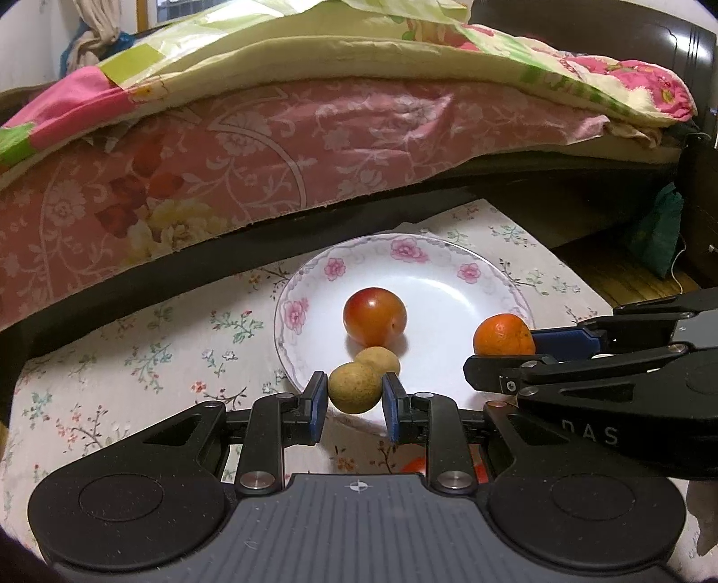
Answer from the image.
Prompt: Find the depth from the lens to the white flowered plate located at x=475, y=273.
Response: 269 mm or so.

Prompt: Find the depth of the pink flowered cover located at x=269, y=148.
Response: 246 mm or so.

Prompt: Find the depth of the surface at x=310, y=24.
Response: 253 mm or so.

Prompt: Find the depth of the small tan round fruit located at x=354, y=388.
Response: 138 mm or so.

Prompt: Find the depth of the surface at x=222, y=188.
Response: 242 mm or so.

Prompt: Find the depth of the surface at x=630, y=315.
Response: 126 mm or so.

